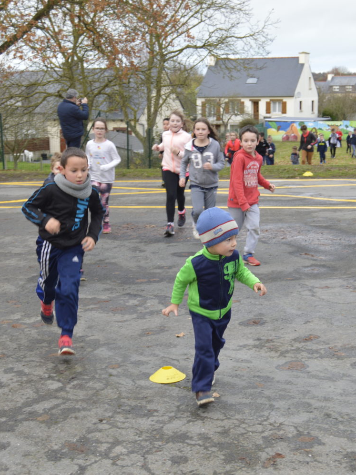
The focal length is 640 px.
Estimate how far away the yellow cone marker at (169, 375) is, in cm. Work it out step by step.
Opposite edges: (149, 377), (185, 377)
Real size across the line of sight ≈ 27.3 cm
Apparent size = 185 - 149 = 36 px
Distance = focal length · real size / apparent size = 640 · 27.3 / 36 = 485.3 cm
